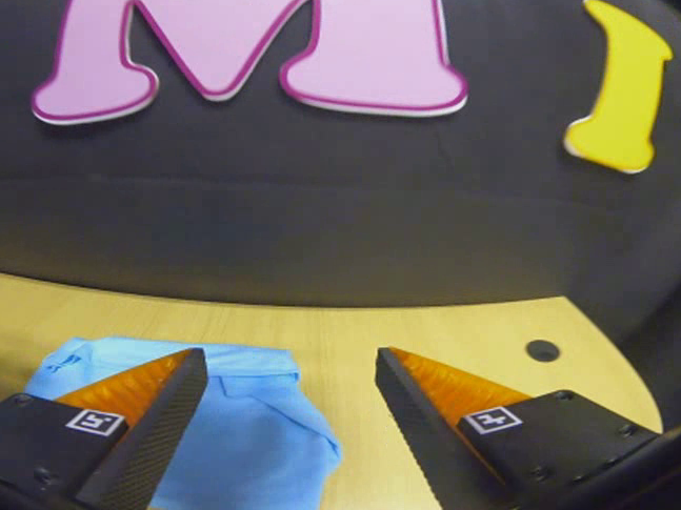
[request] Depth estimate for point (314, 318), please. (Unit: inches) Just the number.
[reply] 17.9
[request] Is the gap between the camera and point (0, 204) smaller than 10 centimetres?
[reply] no
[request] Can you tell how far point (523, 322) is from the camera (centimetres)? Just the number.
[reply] 47.5
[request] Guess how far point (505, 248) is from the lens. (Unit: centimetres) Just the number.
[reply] 40.8
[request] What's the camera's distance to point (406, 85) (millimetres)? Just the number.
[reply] 249
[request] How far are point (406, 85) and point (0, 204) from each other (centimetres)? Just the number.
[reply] 51.6
